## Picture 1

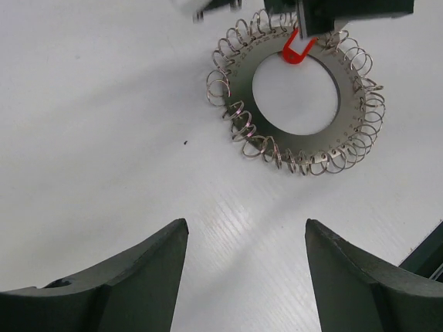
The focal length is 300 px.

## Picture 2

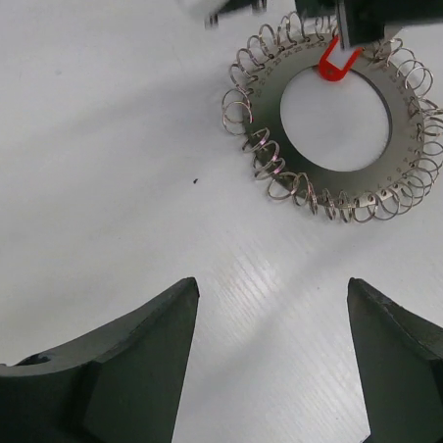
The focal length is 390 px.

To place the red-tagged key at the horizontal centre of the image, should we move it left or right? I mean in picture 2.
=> left
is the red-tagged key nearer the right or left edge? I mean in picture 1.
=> right
